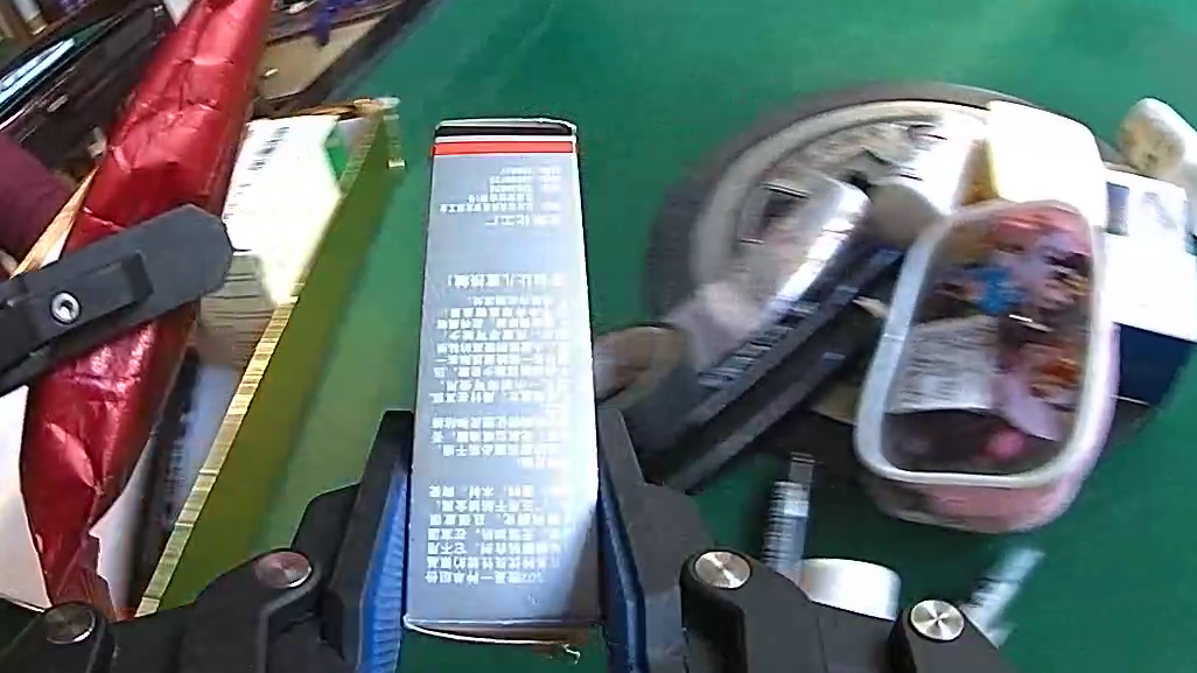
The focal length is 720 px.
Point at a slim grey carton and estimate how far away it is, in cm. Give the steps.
Pixel: (506, 352)
Opposite edges: (417, 376), (593, 381)
Span in pixels = sqrt((593 - 417)^2 + (381 - 376)^2) = 176 px
True span: about 2.6 cm
Distance from the camera = focal length * true span / span in pixels = 720 * 2.6 / 176 = 10.6 cm
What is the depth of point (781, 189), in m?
0.296
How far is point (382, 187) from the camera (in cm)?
37.6
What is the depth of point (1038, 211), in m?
0.170
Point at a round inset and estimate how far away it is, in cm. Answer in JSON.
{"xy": [825, 142], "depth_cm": 30.7}
